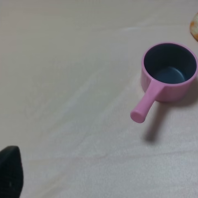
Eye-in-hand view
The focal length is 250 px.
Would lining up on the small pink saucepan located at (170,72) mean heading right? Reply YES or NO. YES.
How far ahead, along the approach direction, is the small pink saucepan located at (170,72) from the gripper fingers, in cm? Roughly 32.3 cm.
